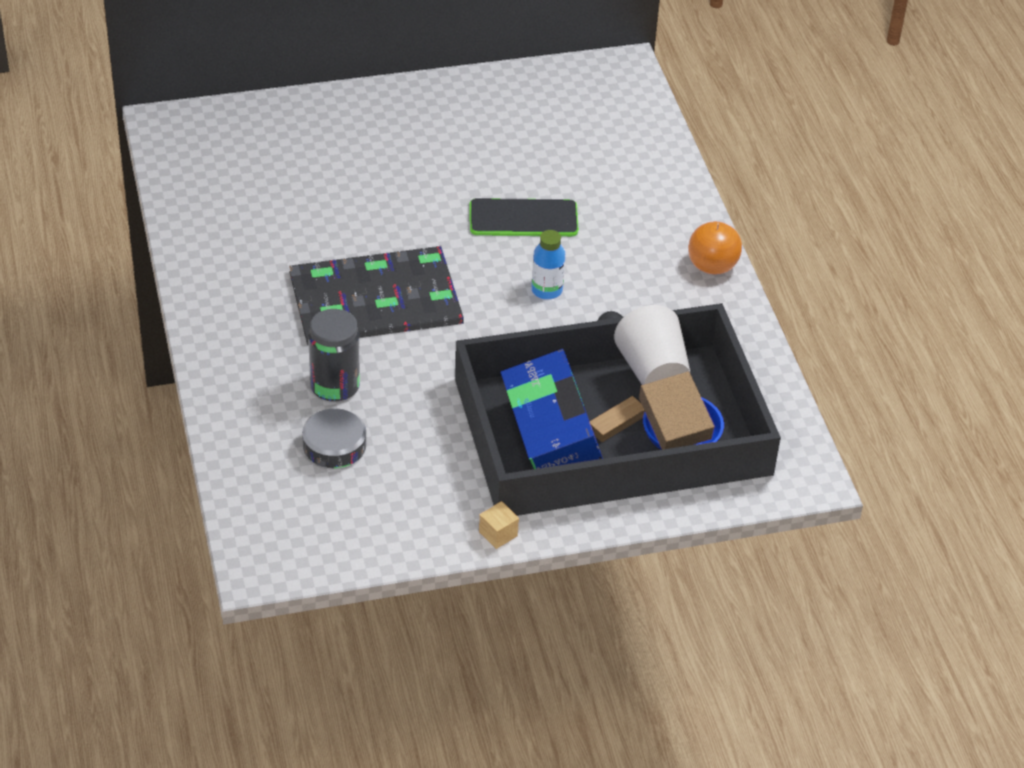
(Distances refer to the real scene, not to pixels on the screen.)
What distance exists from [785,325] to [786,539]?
51.2 cm

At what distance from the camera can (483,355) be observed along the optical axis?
309.6cm

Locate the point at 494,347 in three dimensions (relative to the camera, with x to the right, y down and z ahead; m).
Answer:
(-0.024, -0.050, 3.090)

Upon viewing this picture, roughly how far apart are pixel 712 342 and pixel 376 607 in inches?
31.21

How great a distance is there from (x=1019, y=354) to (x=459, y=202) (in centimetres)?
124.5

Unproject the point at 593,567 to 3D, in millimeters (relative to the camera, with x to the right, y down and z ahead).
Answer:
(134, 301, 3715)

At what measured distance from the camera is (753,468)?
300.7 cm

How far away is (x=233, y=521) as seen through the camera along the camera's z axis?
2.936 meters

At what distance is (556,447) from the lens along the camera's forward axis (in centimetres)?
294.6

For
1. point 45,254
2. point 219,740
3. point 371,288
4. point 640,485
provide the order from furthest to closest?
point 45,254 > point 219,740 > point 371,288 > point 640,485

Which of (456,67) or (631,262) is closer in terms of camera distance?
(631,262)

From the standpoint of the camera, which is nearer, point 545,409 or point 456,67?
point 545,409

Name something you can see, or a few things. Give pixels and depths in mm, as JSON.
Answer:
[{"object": "bottle", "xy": [548, 266], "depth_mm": 3202}]

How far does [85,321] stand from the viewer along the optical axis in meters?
4.067

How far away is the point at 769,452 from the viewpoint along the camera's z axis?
2991mm

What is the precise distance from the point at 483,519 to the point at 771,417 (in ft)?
1.349

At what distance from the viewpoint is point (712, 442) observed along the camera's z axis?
9.724 feet

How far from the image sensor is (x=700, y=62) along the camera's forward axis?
466.2 centimetres
